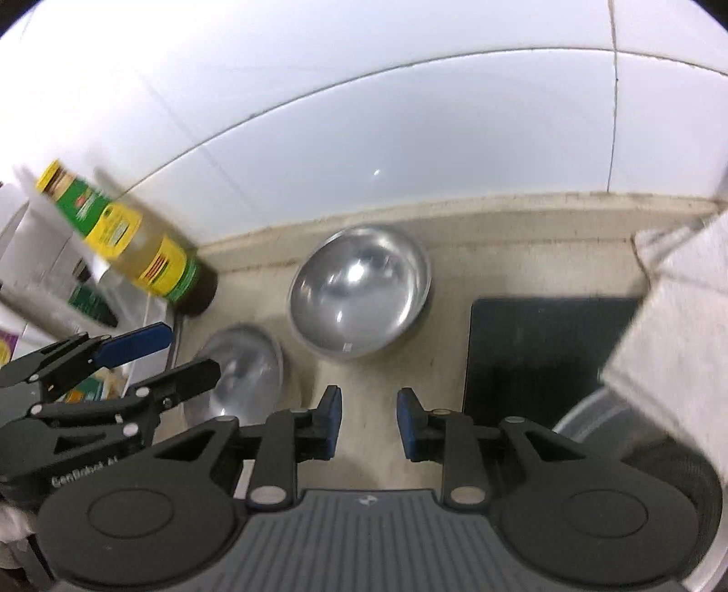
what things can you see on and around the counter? two metal bowls, bottles, a dark flat mat, a white cloth, a round pan-like thing and robot grippers
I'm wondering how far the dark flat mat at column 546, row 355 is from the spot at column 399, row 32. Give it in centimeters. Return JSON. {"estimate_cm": 23.8}
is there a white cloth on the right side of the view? yes, there's a white cloth over on the right.
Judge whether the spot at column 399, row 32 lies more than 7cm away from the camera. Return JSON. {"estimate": true}
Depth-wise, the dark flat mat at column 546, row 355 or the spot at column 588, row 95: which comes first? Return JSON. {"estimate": "spot at column 588, row 95"}
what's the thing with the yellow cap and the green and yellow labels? a bottle of dark sauce
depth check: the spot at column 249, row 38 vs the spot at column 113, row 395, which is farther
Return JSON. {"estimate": "spot at column 113, row 395"}
